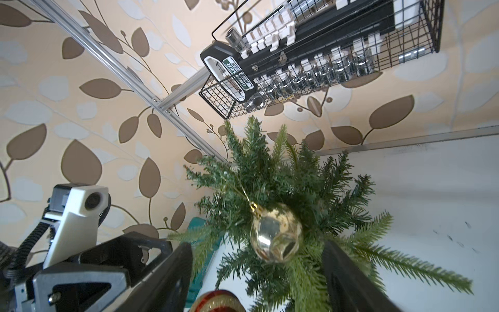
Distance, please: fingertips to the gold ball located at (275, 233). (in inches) Estimated at 3.1 in.
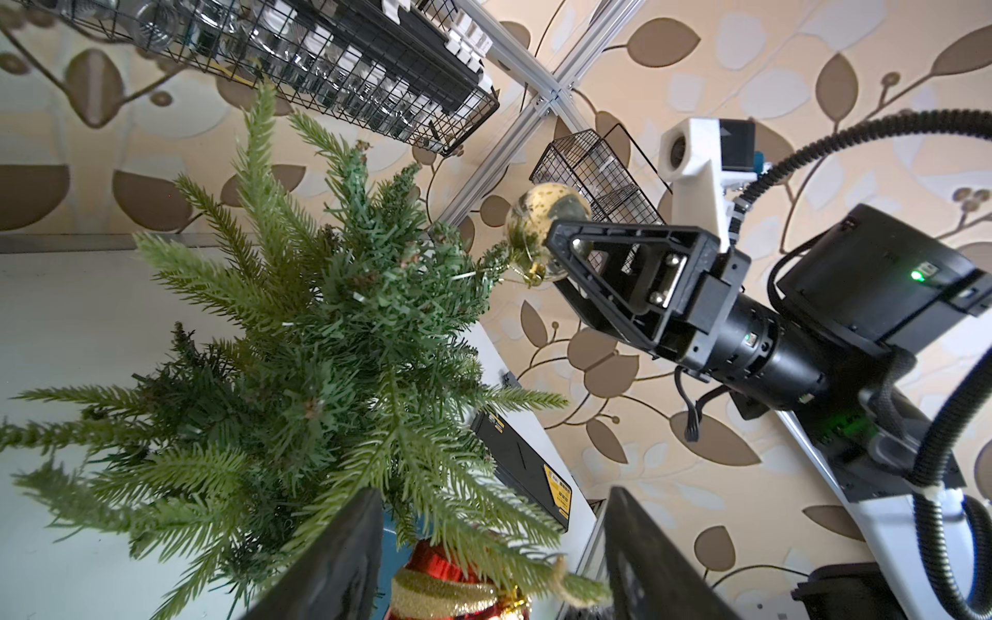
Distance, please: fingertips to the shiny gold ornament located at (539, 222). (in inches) Estimated at 6.1 in.
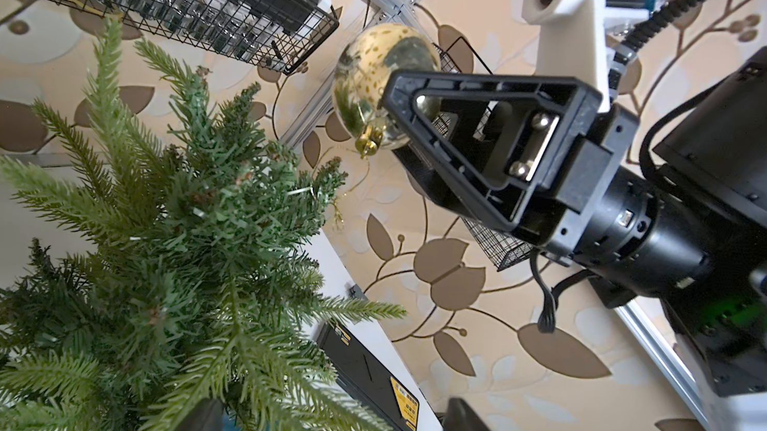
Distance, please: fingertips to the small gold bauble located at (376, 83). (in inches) Estimated at 5.5 in.
